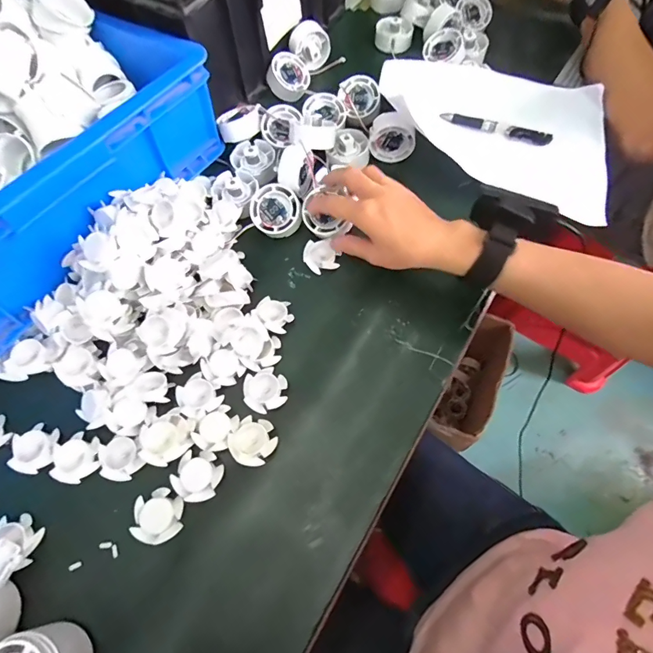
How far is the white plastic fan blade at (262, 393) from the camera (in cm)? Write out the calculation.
Edges: (265, 368), (265, 414)
Physical span across the view ~ 4.2 cm
Span in pixels = 414 - 368 = 46 px
Focal length ~ 400 px
Distance = focal length * physical span / span in pixels = 400 * 4.2 / 46 = 36.5 cm
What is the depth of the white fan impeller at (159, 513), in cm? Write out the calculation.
Edges: (159, 488), (159, 544)
Physical span across the view ~ 4.6 cm
Span in pixels = 544 - 488 = 56 px
Distance = focal length * physical span / span in pixels = 400 * 4.6 / 56 = 32.9 cm
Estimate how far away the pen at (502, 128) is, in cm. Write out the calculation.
Edges: (439, 115), (551, 141)
Physical span across the view ~ 14.8 cm
Span in pixels = sqrt((551 - 439)**2 + (141 - 115)**2) = 115 px
Distance = focal length * physical span / span in pixels = 400 * 14.8 / 115 = 51.5 cm
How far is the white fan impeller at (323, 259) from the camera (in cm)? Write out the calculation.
Edges: (302, 255), (337, 255)
Physical span across the view ~ 3.8 cm
Span in pixels = 337 - 302 = 35 px
Distance = focal length * physical span / span in pixels = 400 * 3.8 / 35 = 43.4 cm
